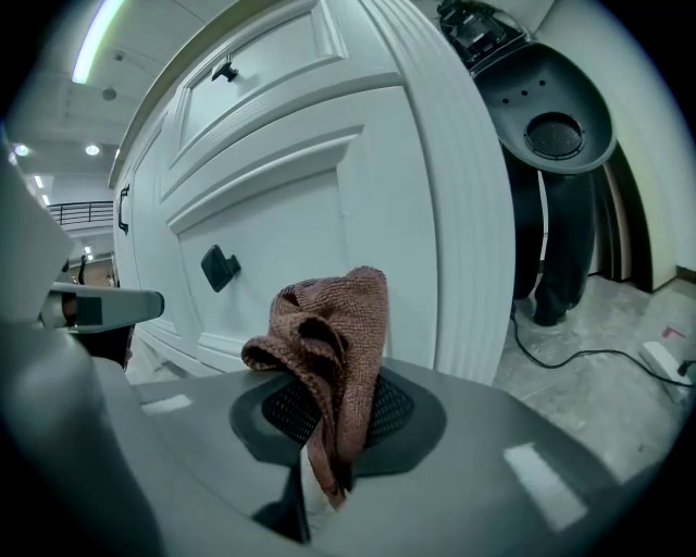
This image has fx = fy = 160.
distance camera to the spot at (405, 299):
93 millimeters
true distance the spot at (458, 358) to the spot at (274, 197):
166 millimeters
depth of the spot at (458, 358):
91 millimeters
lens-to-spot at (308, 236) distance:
100 millimeters
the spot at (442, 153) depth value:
69 millimeters
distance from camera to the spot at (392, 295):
94 millimeters
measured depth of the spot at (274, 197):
100 millimeters
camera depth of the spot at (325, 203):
93 millimeters
